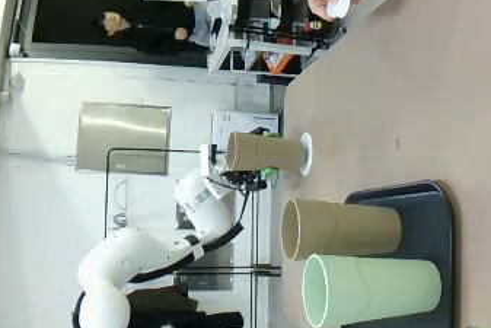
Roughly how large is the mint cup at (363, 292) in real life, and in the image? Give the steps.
Actual span ~ 17.2 cm
Edge pixels: (303, 292), (440, 292)
Apparent span = 440 - 303 = 137 px
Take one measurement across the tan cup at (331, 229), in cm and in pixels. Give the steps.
Actual span ~ 17.1 cm
Edge pixels: (281, 229), (401, 229)
Apparent span = 401 - 281 = 120 px
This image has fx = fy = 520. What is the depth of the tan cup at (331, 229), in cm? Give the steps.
Depth = focal length * actual span / apparent span = 520 * 17.1 / 120 = 74.1 cm
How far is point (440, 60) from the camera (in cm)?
65.0
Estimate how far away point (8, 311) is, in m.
4.09
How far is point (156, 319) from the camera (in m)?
4.07
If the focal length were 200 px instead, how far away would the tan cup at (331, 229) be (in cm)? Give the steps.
Depth = focal length * actual span / apparent span = 200 * 17.1 / 120 = 28.5 cm
